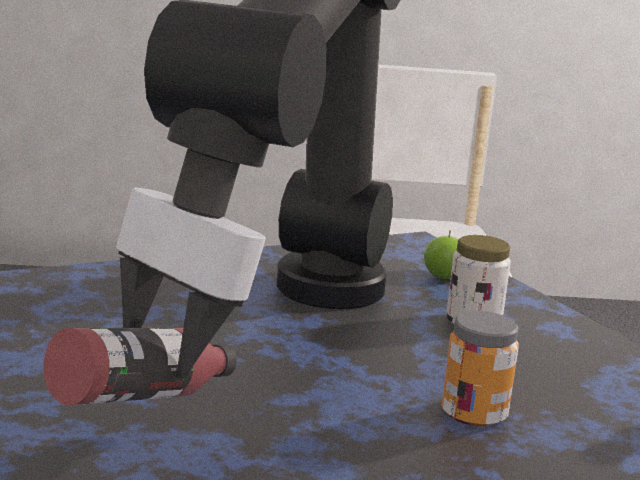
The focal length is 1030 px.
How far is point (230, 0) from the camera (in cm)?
318.8
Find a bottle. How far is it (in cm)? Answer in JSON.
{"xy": [126, 365], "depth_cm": 82.5}
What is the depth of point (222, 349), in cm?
95.5
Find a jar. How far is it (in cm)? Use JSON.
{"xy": [478, 276], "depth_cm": 122.2}
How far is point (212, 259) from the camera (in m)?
0.831
